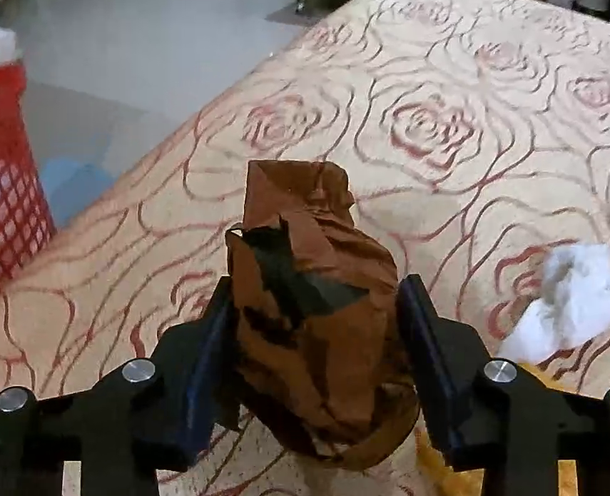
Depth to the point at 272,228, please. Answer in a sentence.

The point at 272,228 lies at roughly 11.7 cm from the camera.

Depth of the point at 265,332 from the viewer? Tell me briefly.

The depth at the point at 265,332 is 10.7 cm.

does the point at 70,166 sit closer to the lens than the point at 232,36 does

yep

